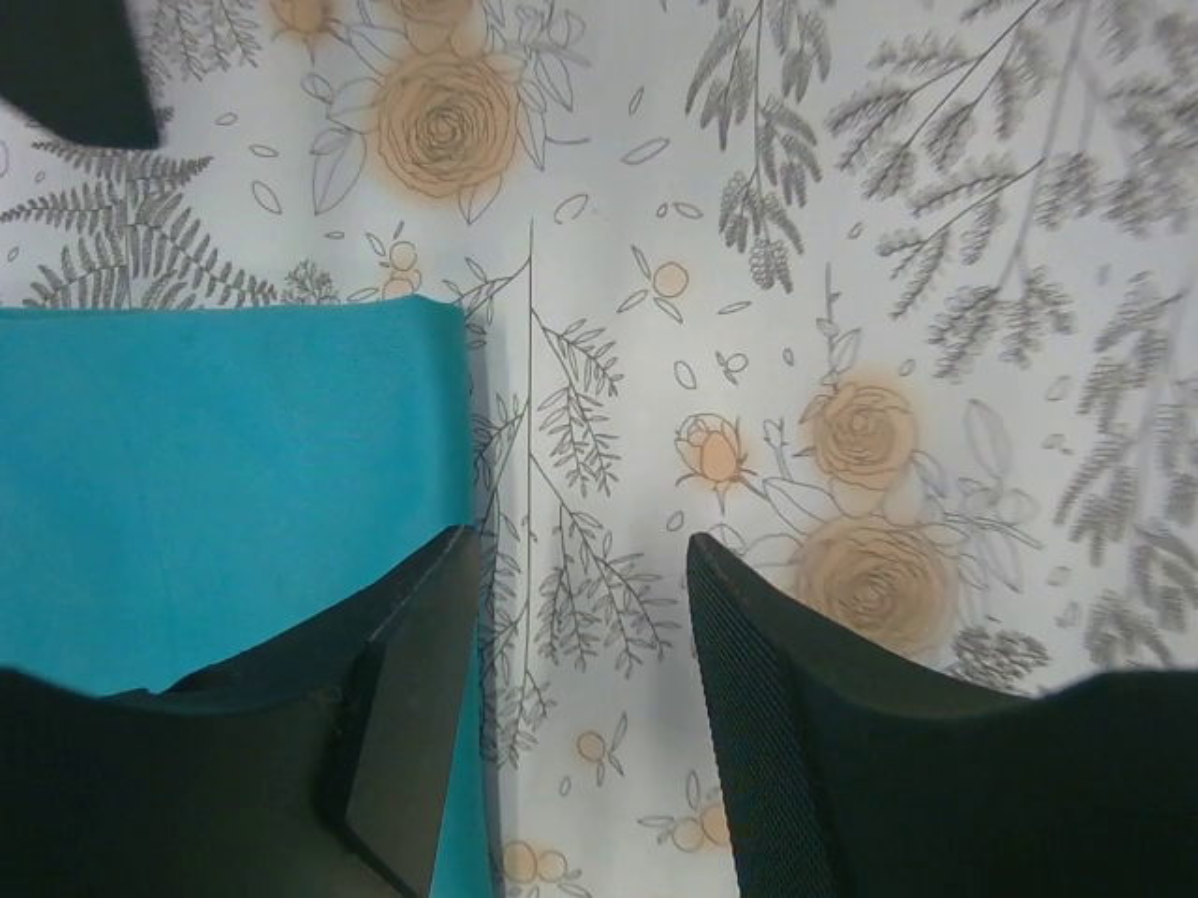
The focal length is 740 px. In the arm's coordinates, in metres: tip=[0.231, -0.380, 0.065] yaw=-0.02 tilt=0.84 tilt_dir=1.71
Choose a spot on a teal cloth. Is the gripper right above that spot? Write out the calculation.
Teal cloth: pixel (214, 472)
Going straight down, the gripper lands at: (614, 510)
Error right in the picture ~ -0.109 m
Error up in the picture ~ 0.010 m
Picture right, in the arm's axes = (cos(yaw), sin(yaw)) = (cos(-0.02), sin(-0.02)) = (1.000, -0.020)
Picture up, in the arm's axes = (-sin(yaw), cos(yaw)) = (0.020, 1.000)
Move = error right * picture right + error up * picture up = -0.109 * (1.000, -0.020) + 0.010 * (0.020, 1.000) = (-0.109, 0.012) m
Goal = tip + move = (0.231, -0.380) + (-0.109, 0.012) = (0.122, -0.368) m
Distance to move = sqrt((-0.109)**2 + 0.012**2) = 0.110 m
Lined up (within 0.02 m)? 0.110 >= 0.02, so no
